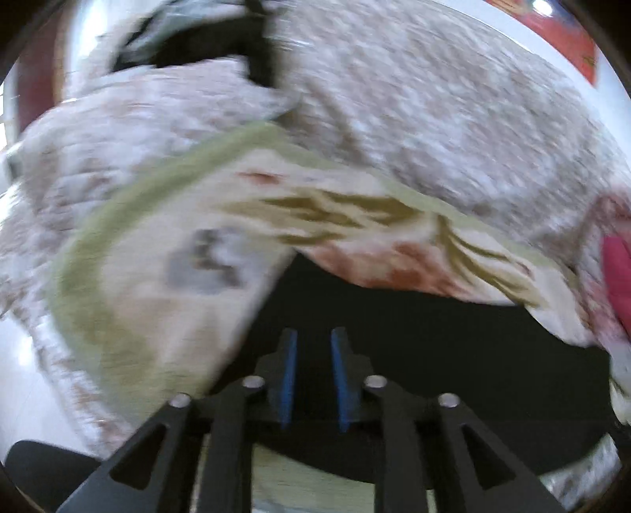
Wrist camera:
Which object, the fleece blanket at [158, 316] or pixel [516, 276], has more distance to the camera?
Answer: pixel [516, 276]
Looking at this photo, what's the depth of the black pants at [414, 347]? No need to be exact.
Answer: 190 mm
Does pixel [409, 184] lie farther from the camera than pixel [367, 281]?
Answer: yes
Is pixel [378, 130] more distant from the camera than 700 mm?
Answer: no
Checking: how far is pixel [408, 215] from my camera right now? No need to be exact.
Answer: 363 mm
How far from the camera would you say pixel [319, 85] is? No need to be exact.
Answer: 369 mm
